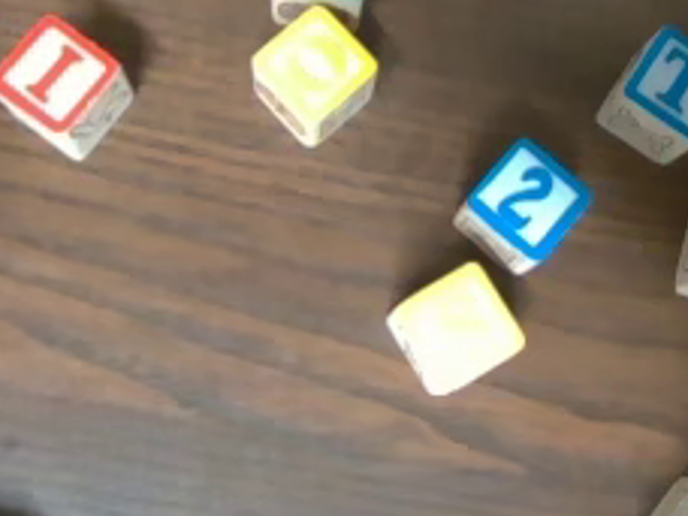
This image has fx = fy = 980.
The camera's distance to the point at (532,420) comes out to 0.32 m.
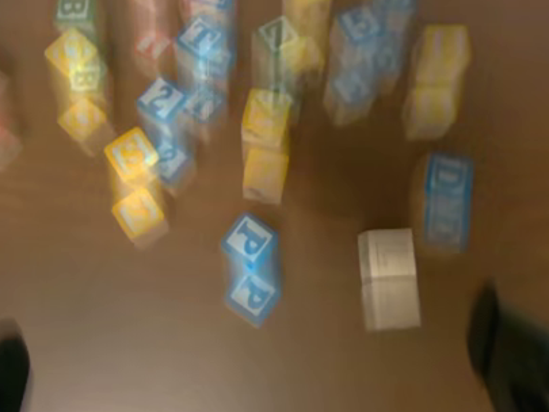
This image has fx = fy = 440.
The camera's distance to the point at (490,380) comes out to 0.09 m.
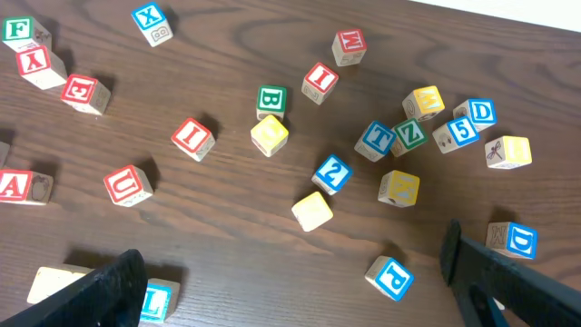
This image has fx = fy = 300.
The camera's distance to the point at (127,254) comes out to 0.09 m.
